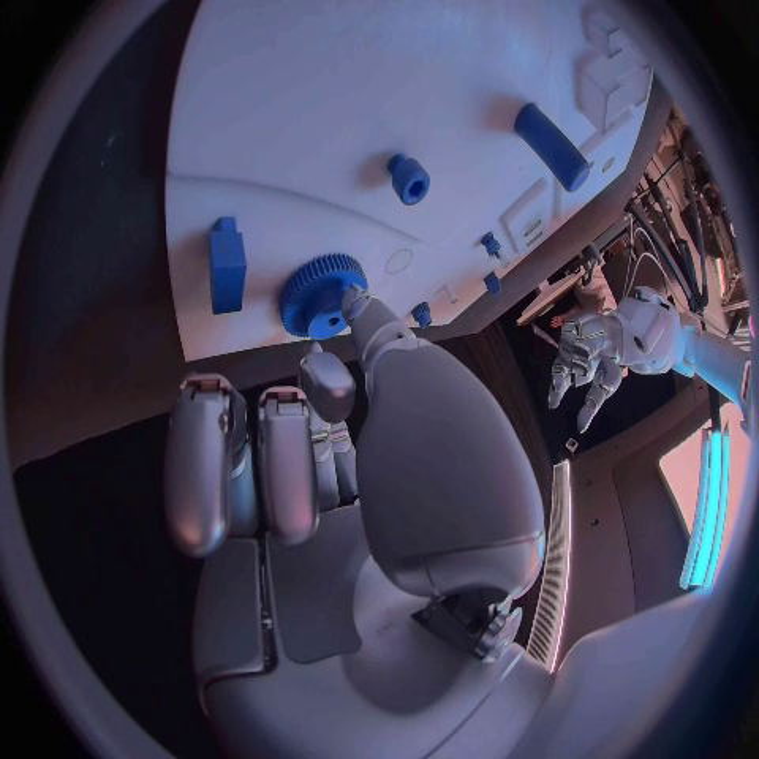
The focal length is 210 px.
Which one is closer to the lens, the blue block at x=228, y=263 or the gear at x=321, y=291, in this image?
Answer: The blue block is closer.
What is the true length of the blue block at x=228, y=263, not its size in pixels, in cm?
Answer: 3.2 cm, roughly.
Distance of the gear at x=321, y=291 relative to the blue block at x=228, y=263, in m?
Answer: The distance is about 0.066 m.
